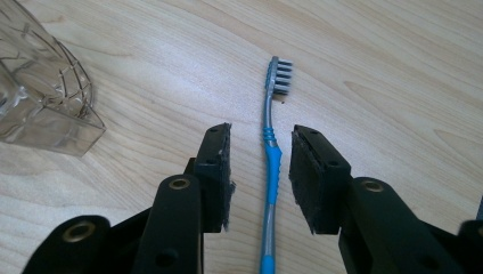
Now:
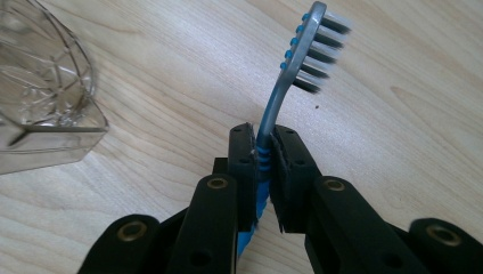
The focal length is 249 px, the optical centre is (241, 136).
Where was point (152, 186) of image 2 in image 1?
[144, 180]
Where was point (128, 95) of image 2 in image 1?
[122, 105]
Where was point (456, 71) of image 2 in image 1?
[396, 65]
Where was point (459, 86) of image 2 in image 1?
[401, 77]
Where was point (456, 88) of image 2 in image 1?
[399, 79]
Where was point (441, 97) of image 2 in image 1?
[388, 87]
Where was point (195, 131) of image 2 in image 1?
[180, 130]
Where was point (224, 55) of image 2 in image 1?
[202, 67]
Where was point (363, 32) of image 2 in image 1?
[315, 41]
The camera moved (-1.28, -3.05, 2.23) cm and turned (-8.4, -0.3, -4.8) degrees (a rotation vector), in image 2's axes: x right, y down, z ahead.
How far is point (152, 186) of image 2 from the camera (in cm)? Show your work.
Same point in image 1: (144, 180)
Lens distortion: small
Without the rotation = (144, 180) rotated by (8.4, 0.3, 4.8) degrees = (145, 135)
Shift in y = 135 − 186 = -51 px
Pixels from centre = 135 − 136 = -1 px
Depth = (focal length × move down − pixels from centre × move ahead) / shift = (249 × (-3.05) − (-1) × 2.23) / (-51) = (-759.45 − (-2.23)) / (-51) = -757.22 / (-51) = 14.8 cm
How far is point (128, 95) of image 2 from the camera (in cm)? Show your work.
Same point in image 1: (122, 105)
Lens distortion: small
Without the rotation = (122, 105) rotated by (8.4, 0.3, 4.8) degrees = (124, 57)
Shift in y = 57 − 95 = -38 px
Pixels from centre = 57 − 136 = -79 px
Depth = (focal length × move down − pixels from centre × move ahead) / shift = (249 × (-3.05) − (-79) × 2.23) / (-38) = (-759.45 − (-176.17)) / (-38) = -583.28 / (-38) = 15.3 cm
